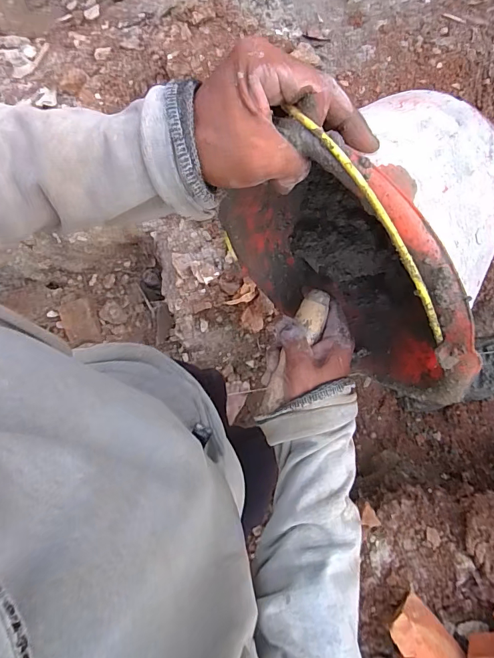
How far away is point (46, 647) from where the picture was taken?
194 millimetres

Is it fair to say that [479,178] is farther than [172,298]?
No

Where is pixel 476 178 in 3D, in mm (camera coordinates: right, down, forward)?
(178, -117, 259)

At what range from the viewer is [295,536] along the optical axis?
0.357 meters

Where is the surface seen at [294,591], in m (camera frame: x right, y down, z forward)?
(0.042, 0.181, 0.331)

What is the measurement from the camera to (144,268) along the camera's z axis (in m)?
1.512

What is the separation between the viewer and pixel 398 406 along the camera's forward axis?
49.44 inches

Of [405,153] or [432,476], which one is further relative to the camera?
[432,476]

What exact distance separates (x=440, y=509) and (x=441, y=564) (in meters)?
0.099

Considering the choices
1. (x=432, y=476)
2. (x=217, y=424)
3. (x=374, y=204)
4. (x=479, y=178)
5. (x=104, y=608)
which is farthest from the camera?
(x=432, y=476)

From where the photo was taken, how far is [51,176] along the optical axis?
0.253 metres

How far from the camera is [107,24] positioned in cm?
151.8

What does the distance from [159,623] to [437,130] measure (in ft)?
1.169

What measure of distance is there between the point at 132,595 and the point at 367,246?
31.9cm

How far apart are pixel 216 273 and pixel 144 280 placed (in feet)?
1.354

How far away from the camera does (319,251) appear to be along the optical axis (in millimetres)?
419

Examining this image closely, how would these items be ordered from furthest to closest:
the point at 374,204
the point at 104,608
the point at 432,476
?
the point at 432,476
the point at 104,608
the point at 374,204

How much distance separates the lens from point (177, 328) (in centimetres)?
131.0

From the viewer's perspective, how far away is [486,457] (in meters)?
1.124

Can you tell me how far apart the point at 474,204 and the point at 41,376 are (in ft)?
1.054

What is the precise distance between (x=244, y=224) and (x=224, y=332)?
37.31 inches

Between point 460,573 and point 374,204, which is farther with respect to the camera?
point 460,573

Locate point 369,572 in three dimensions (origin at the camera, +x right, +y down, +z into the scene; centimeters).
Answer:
(26.3, 46.8, 88.2)
